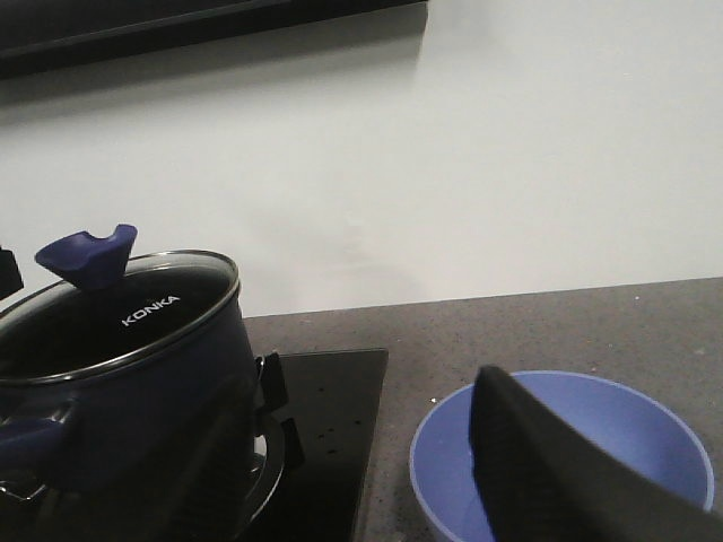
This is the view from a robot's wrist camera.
| required lateral move for the blue knob at (x=92, y=262) | Left |
| the light blue bowl at (x=628, y=424) distance from fingertips | 26.9 cm |
| the blue knob at (x=92, y=262) depth along approach from the jaw tips | 22.0 cm |
